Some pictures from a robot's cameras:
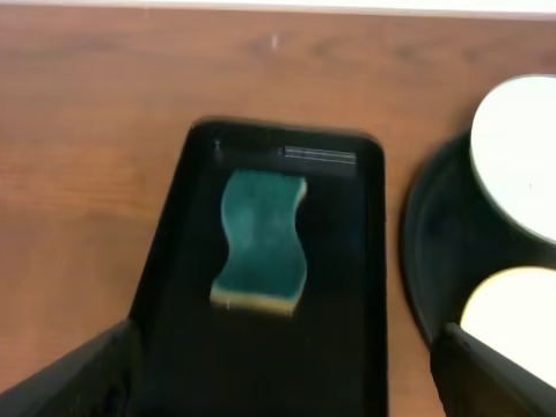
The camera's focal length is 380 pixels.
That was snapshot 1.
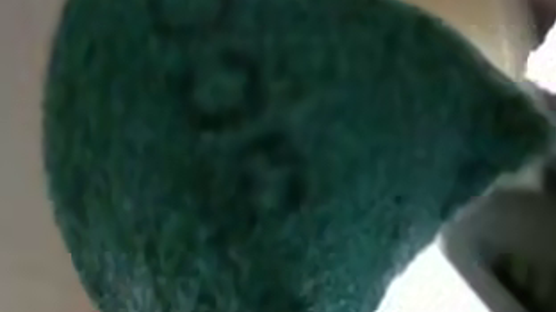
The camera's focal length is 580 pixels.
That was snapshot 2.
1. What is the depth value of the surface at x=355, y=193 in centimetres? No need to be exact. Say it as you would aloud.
seven centimetres
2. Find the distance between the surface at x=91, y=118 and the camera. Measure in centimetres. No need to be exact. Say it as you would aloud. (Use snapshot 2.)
seven centimetres
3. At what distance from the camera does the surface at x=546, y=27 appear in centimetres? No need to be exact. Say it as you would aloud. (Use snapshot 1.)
fifty-one centimetres
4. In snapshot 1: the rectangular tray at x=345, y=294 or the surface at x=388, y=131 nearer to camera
the rectangular tray at x=345, y=294
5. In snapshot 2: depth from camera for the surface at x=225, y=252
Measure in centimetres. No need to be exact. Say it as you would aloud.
seven centimetres
